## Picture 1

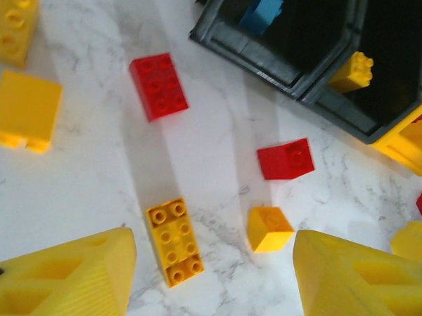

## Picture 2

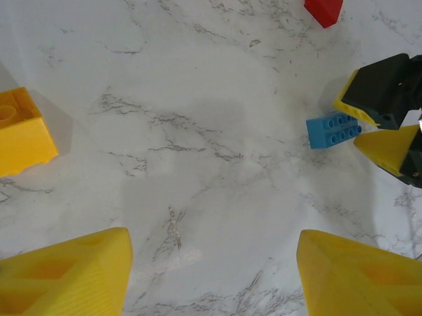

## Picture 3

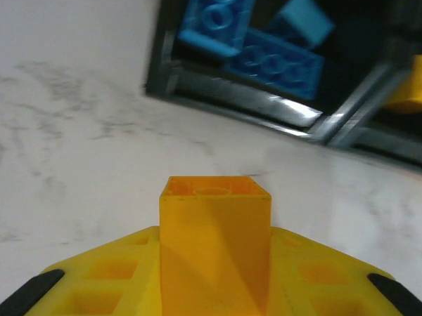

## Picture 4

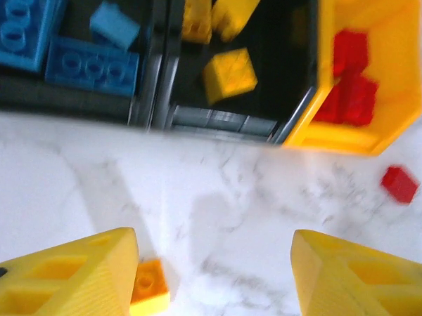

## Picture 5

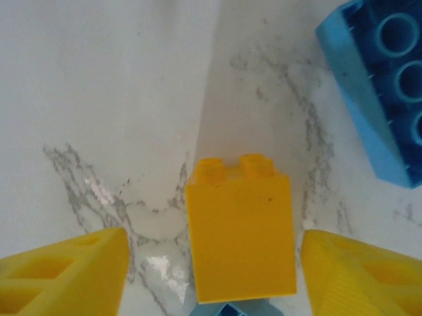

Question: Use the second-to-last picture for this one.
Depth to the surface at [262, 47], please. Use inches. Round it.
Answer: 11

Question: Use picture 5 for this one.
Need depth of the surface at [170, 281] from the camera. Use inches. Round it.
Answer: 5

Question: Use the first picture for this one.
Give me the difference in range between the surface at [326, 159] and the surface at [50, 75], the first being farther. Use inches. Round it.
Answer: 5

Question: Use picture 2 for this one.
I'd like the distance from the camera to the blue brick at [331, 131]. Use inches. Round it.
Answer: 11

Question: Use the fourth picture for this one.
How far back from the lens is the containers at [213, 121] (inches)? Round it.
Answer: 9

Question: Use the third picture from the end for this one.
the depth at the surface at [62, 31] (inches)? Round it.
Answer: 7

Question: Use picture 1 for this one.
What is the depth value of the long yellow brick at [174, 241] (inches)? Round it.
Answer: 8

